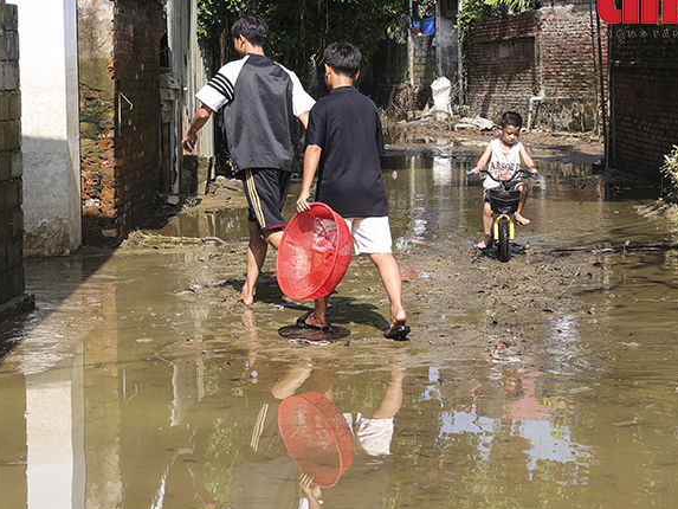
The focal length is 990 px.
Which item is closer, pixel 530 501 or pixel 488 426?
pixel 530 501

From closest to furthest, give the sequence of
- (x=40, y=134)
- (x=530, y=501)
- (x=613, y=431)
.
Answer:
(x=530, y=501), (x=613, y=431), (x=40, y=134)

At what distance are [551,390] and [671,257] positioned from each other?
450 cm

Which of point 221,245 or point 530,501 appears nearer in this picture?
point 530,501

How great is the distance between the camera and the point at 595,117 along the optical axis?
85.1 feet

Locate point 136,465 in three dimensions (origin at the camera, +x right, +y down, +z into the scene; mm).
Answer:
(-866, 904, 4251)

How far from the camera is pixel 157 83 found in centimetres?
1222

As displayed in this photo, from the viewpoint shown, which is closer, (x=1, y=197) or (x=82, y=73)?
(x=1, y=197)

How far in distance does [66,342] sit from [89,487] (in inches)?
95.9

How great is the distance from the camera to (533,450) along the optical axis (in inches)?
173

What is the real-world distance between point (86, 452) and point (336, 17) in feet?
43.8

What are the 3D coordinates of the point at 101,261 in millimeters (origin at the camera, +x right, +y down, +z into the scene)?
(-2206, 60, 9205)

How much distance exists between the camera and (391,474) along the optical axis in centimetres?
414

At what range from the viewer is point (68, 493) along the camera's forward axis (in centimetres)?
401

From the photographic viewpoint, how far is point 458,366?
227 inches

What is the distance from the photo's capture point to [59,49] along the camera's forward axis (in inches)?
350

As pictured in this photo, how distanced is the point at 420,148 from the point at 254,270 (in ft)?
54.6

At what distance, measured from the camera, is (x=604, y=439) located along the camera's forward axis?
177 inches

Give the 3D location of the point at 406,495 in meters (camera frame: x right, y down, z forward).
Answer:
(0.27, 0.95, 3.91)

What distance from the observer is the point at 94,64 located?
957cm

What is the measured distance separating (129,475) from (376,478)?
3.39 feet

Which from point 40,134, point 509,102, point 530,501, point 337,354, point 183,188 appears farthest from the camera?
point 509,102

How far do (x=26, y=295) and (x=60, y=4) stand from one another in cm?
301
